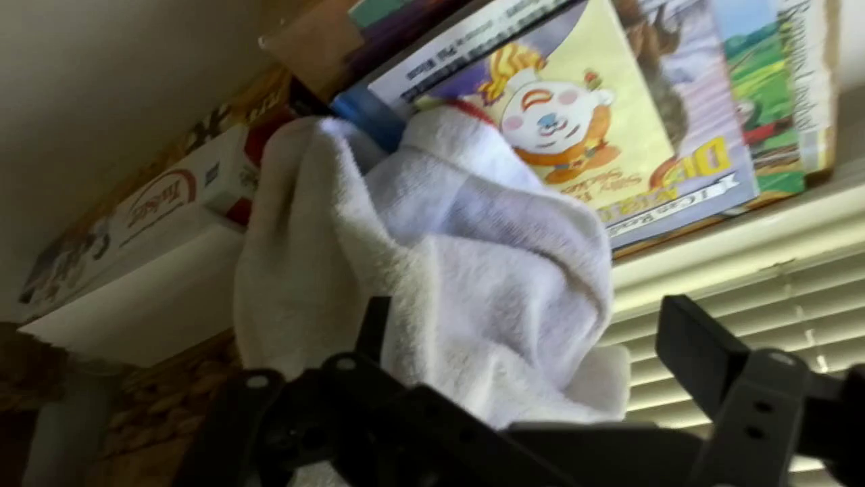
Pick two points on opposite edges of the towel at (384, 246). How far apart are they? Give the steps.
Real size ≈ 17.7 cm
Edge pixels: (251, 216), (611, 299)
Size in the image = √((611 − 251)² + (299 − 216)²) = 369 px
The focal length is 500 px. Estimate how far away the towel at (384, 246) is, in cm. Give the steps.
Distance from the camera = focal length × real size / size in the image = 500 × 17.7 / 369 = 24.0 cm
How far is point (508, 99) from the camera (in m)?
0.258
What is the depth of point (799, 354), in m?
0.353
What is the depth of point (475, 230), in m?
0.239
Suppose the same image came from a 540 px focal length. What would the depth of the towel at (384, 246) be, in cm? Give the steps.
Distance from the camera = focal length × real size / size in the image = 540 × 17.7 / 369 = 25.9 cm
